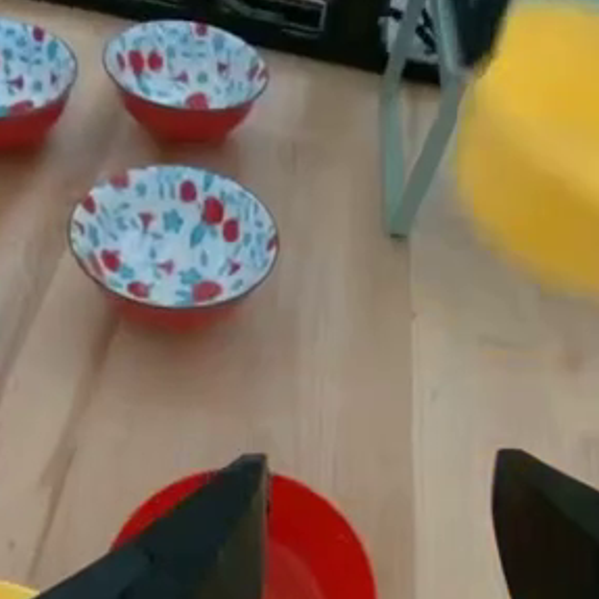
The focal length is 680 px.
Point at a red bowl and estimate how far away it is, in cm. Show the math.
Location: (188, 74)
Opposite edges: (113, 81), (268, 81)
Size in the image = 268 - 113 = 155 px
True size ~ 11.5 cm
Distance from the camera = focal length * true size / size in the image = 680 * 11.5 / 155 = 50.5 cm
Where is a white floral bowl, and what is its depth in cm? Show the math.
Location: (174, 234)
Opposite edges: (116, 296), (231, 180)
Size in the image = sqrt((231 - 116)**2 + (296 - 180)**2) = 163 px
True size ~ 10.3 cm
Distance from the camera = focal length * true size / size in the image = 680 * 10.3 / 163 = 43.0 cm
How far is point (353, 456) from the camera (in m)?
0.39
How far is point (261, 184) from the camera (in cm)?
51.4
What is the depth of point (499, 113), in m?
0.20
